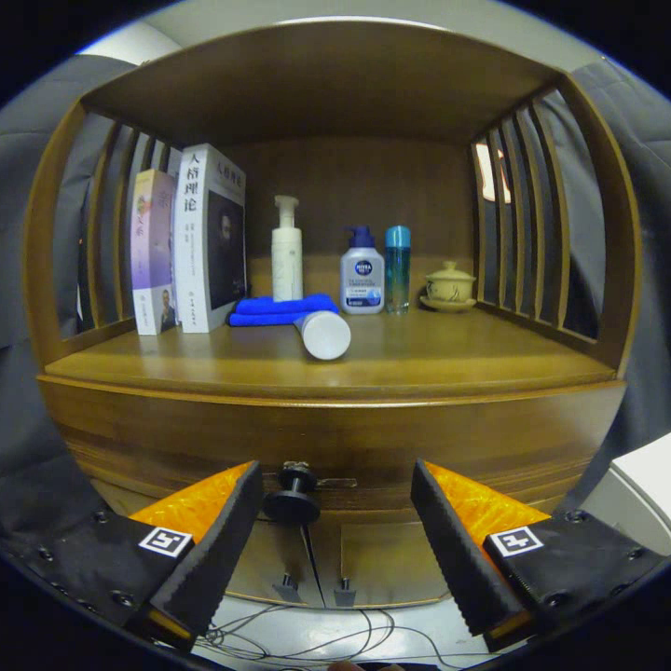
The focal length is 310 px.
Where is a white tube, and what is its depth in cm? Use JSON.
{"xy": [325, 334], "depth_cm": 23.0}
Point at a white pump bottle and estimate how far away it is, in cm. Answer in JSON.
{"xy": [284, 236], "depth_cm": 38.9}
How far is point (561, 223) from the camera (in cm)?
24.1
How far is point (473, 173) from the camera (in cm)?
43.0
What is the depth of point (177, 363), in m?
0.225
